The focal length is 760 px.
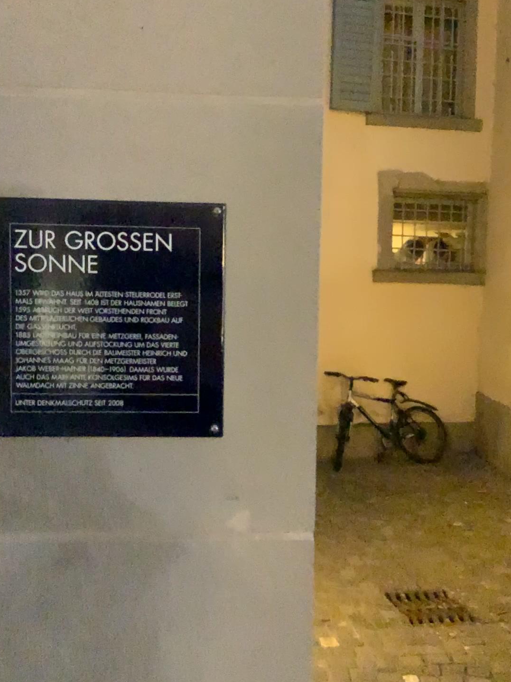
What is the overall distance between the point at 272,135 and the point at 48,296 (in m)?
0.32

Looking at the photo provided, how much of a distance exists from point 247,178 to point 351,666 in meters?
2.81

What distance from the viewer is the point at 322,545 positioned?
16.2 feet

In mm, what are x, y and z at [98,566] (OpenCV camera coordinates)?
(-189, 272, 918)

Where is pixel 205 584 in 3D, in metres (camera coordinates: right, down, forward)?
(-0.06, 0.30, 0.92)

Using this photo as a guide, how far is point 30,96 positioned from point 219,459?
479mm

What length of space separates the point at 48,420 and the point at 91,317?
0.13m

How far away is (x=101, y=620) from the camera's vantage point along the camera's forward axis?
92 centimetres

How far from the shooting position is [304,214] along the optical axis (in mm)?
902

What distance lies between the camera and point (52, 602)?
36.2 inches

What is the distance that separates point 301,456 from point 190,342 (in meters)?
0.19

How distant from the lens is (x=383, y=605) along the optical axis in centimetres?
391

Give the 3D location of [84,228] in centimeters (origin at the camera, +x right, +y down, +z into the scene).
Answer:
(-20, -13, 89)

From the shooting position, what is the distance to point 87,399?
90 cm

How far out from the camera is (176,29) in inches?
34.8

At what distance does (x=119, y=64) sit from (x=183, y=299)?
0.92ft

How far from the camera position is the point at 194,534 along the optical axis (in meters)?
0.92

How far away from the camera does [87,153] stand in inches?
35.0
